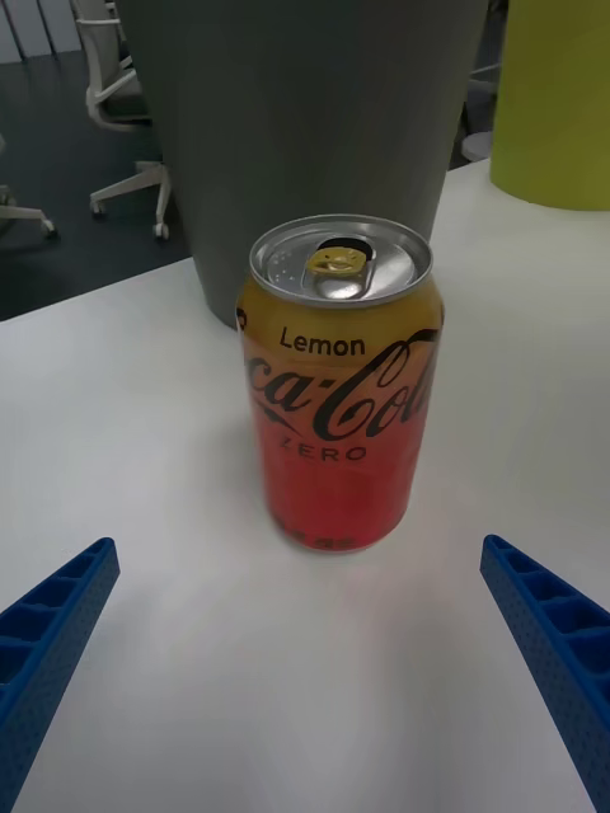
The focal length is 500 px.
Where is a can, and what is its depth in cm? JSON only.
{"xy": [341, 395], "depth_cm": 14.1}
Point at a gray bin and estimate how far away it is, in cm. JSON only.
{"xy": [306, 114], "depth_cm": 21.6}
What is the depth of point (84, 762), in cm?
15.8
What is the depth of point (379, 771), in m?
0.153
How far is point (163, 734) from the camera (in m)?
0.163
